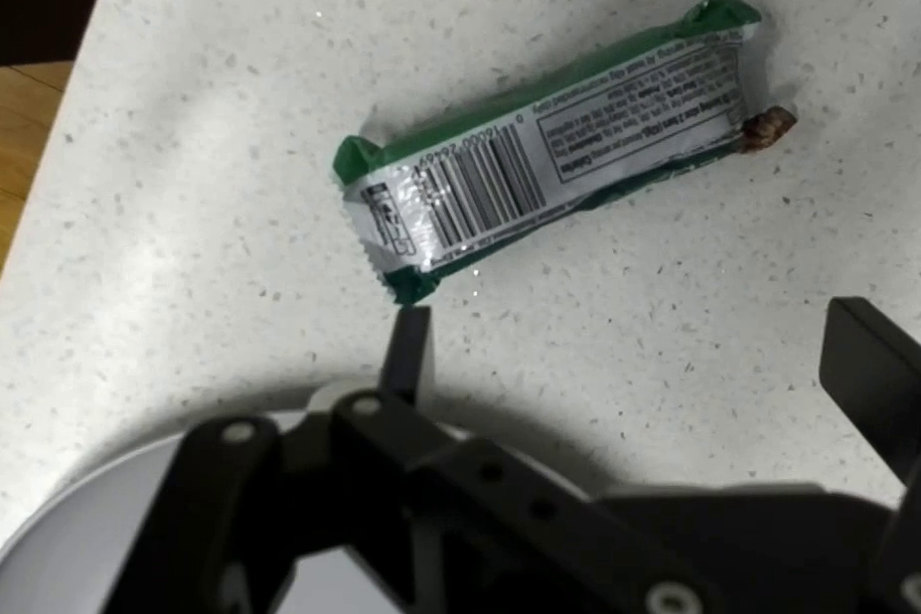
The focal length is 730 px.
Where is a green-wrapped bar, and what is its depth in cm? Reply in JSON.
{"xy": [556, 143], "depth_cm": 19.9}
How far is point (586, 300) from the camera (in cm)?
24.2
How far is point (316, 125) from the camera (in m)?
0.219
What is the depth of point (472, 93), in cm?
21.9
